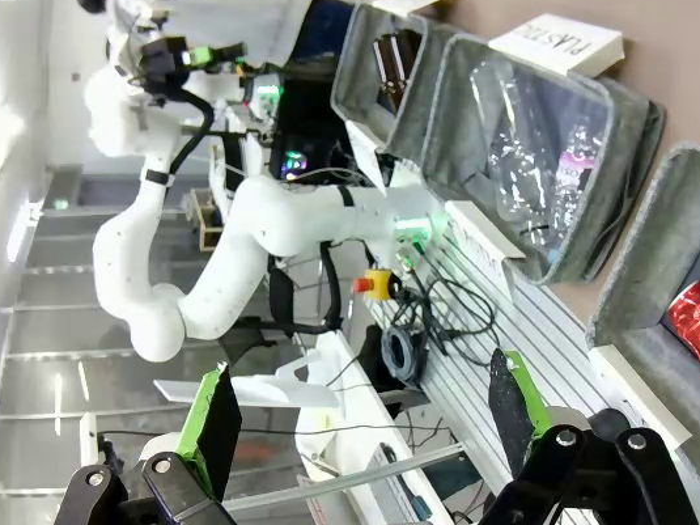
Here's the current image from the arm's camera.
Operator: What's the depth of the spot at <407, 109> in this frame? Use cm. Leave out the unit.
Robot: 67.4
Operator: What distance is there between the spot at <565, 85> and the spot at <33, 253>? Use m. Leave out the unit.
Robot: 4.584
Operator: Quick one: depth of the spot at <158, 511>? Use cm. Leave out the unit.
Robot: 8.9
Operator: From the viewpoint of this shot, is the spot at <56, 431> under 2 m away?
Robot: No.
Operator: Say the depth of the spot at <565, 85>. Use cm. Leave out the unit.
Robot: 50.4
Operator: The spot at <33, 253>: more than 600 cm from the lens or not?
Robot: No.
